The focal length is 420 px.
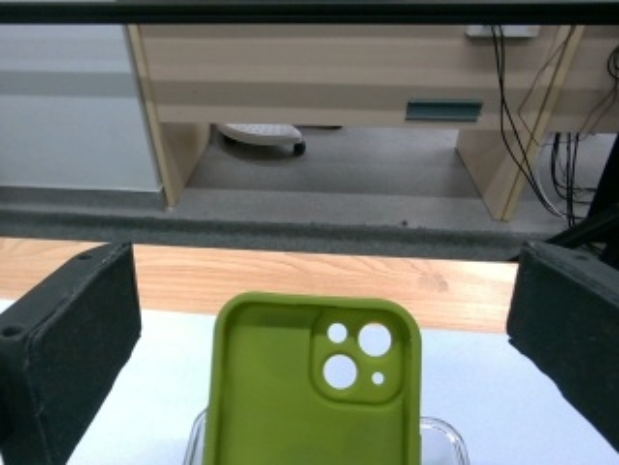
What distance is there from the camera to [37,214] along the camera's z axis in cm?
150.3

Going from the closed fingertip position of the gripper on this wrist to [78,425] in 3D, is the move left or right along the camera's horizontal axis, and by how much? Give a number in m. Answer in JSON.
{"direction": "left", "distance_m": 0.039}

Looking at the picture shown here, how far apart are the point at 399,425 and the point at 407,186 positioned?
5.242 ft

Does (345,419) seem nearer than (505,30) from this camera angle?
Yes

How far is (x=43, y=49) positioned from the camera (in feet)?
3.871

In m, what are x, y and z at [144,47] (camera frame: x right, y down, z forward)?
(-0.485, -0.542, 1.200)

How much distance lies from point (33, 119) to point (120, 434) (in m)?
1.433

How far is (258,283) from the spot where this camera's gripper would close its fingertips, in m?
0.237

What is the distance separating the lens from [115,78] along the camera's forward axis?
1.230 metres

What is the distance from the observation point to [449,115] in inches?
50.12

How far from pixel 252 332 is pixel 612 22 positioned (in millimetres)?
1005

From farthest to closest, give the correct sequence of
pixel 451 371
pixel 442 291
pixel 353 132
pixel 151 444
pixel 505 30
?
pixel 353 132, pixel 505 30, pixel 442 291, pixel 451 371, pixel 151 444

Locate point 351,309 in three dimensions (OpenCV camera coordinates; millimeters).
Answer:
(16, 29, 162)

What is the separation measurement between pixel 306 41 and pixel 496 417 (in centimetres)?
112.8

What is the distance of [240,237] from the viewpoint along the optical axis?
142.2cm

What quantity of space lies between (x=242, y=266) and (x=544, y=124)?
1216mm

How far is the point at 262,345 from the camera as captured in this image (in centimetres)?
16.1

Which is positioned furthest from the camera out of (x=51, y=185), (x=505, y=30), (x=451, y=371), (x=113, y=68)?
(x=51, y=185)

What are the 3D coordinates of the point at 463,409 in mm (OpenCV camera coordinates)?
(87, 101, 244)

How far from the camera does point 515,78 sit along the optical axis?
3.914ft

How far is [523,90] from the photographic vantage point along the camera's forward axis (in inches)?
47.70

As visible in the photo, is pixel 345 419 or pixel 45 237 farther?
pixel 45 237

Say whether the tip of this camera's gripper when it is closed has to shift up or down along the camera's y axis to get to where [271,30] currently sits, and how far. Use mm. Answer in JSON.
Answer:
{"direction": "up", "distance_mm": 565}

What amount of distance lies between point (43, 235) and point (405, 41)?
1318mm

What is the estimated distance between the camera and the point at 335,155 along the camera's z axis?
6.237 feet

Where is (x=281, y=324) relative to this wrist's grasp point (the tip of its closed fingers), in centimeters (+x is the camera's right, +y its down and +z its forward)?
(-1.3, 2.9, 5.0)

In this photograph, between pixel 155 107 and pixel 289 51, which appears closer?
pixel 289 51
